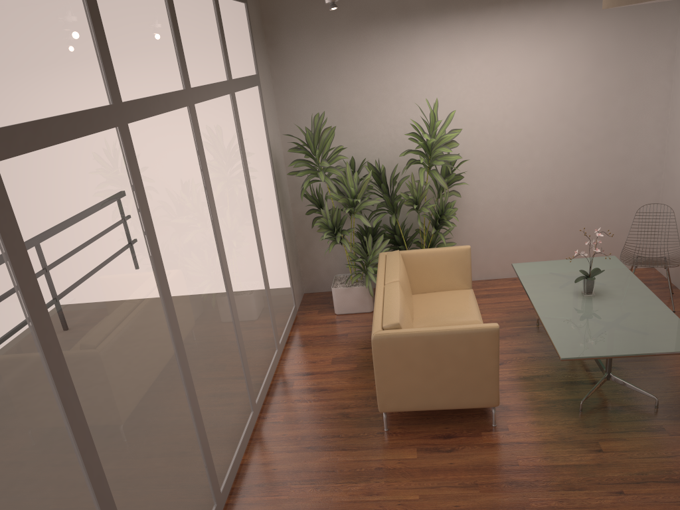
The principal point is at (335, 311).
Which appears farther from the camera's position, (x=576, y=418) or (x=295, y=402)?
(x=295, y=402)

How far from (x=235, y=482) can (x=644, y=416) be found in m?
2.89

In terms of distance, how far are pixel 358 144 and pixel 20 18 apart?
4477 millimetres

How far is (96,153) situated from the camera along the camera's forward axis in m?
2.53

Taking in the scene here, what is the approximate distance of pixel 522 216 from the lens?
643cm

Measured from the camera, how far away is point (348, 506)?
366 centimetres

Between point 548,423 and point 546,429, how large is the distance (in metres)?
0.09

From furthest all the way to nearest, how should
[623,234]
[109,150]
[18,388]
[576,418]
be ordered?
1. [623,234]
2. [576,418]
3. [109,150]
4. [18,388]

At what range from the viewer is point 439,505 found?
11.7 feet

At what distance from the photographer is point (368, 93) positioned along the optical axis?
19.9ft

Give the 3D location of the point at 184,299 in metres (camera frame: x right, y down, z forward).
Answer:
(-0.87, -0.07, 3.37)

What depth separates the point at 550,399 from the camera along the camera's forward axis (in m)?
4.45

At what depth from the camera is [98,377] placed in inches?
95.3

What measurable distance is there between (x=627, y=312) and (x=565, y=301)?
1.52 ft

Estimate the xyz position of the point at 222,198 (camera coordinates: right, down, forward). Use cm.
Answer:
(-81, -81, 420)

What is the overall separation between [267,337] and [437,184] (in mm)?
2391

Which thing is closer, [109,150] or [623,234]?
[109,150]

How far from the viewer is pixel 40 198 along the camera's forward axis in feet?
6.97

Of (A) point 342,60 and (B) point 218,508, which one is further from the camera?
(A) point 342,60

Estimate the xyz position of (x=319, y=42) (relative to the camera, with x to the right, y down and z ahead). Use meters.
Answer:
(-0.16, -2.71, 5.90)

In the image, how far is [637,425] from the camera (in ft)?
13.3

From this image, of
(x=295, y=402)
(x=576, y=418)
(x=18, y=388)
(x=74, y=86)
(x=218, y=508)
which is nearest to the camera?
(x=18, y=388)

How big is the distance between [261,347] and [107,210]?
2500 mm
